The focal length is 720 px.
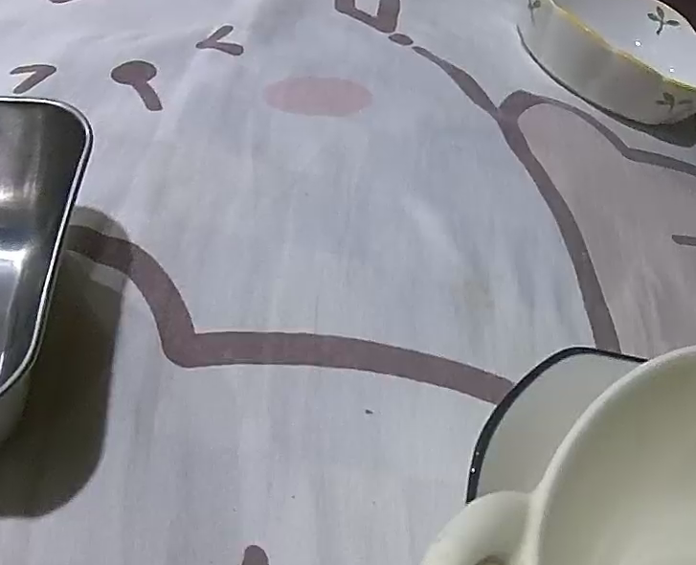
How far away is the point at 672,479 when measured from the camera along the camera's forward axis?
0.175m

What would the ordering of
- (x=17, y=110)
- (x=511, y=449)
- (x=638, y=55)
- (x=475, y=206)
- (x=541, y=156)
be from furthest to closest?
(x=638, y=55) → (x=541, y=156) → (x=475, y=206) → (x=17, y=110) → (x=511, y=449)

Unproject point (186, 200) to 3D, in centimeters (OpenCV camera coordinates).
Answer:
(-5.7, -3.0, 24.7)

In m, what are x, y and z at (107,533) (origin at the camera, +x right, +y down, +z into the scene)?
(-0.062, 0.058, 0.165)

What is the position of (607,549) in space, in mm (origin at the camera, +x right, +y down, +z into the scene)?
(65, 66, 162)

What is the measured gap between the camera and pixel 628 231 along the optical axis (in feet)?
1.042

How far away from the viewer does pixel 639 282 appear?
0.963 ft

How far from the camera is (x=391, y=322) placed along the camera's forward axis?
0.775 ft

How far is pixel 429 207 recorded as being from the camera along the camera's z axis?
11.07 inches

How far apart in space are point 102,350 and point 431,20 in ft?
0.927

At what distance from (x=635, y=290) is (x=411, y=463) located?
0.474 feet

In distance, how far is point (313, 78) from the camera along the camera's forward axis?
0.320 meters

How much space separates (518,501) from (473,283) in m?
0.135

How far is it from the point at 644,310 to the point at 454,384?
0.108 m

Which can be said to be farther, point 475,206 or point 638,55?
point 638,55

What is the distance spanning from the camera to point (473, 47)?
0.389 metres

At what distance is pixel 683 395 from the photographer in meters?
0.172

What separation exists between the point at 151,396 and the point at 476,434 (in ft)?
0.325

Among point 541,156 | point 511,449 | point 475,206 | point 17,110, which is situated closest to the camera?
point 511,449

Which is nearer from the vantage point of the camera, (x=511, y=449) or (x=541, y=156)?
(x=511, y=449)

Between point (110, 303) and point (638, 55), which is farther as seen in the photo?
point (638, 55)

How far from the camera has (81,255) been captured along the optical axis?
0.219m

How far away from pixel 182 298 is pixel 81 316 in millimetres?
32
